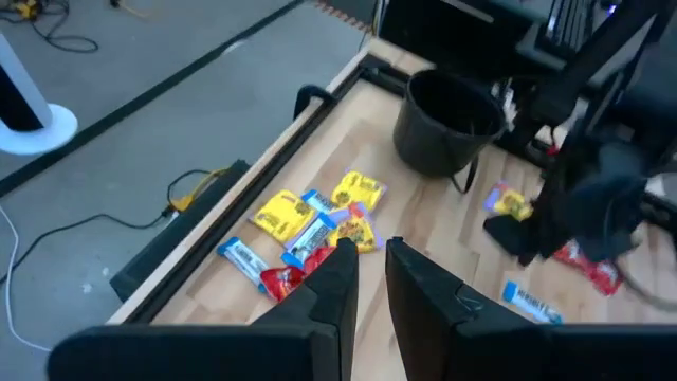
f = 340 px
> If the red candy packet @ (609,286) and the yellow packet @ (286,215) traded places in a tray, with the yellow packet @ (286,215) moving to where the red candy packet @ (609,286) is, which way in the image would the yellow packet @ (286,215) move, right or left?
right
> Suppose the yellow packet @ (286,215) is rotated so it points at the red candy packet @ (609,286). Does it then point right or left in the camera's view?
right
